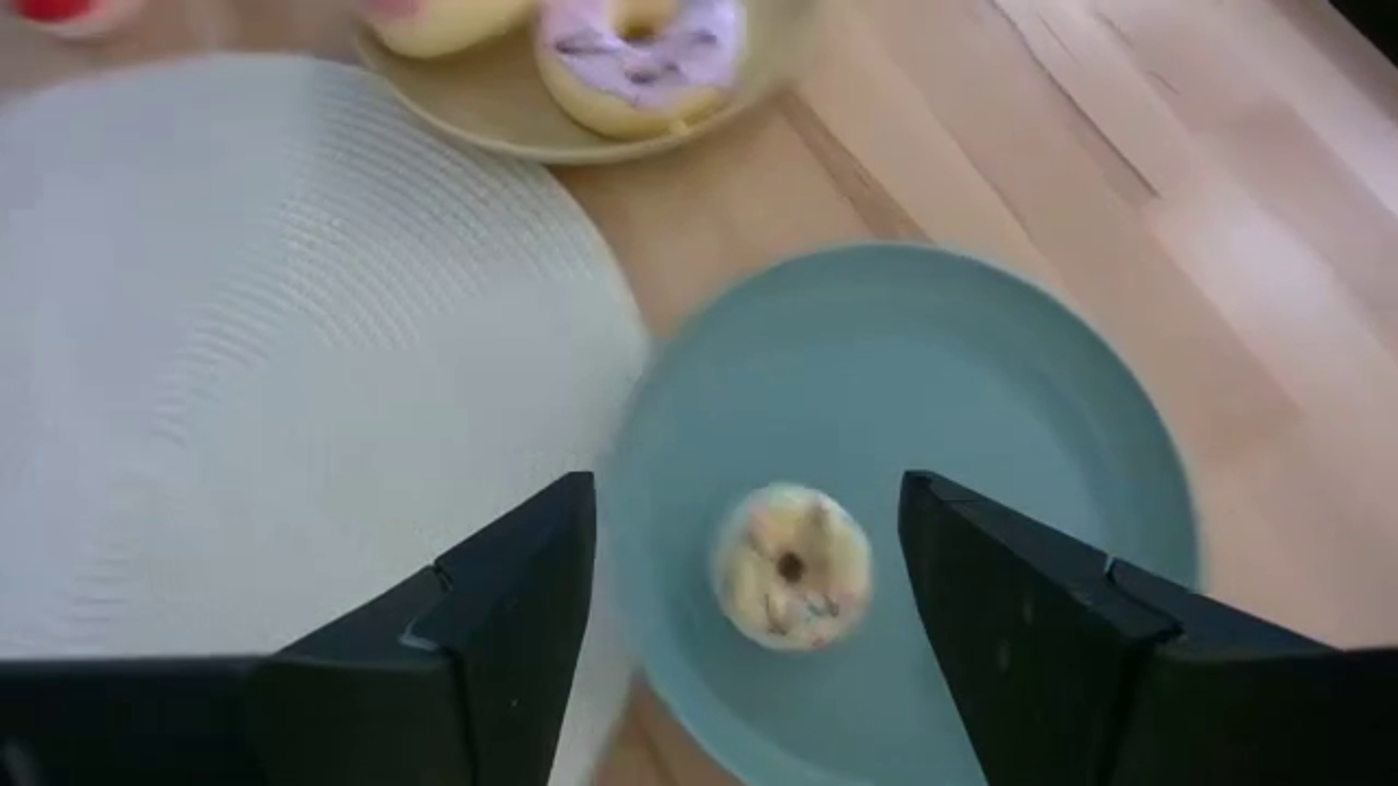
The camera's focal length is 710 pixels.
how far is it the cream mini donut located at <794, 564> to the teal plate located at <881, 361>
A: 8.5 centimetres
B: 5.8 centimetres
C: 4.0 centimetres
A

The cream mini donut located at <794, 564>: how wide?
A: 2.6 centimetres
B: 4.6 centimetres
B

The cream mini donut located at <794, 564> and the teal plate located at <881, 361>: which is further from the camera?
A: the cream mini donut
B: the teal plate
B

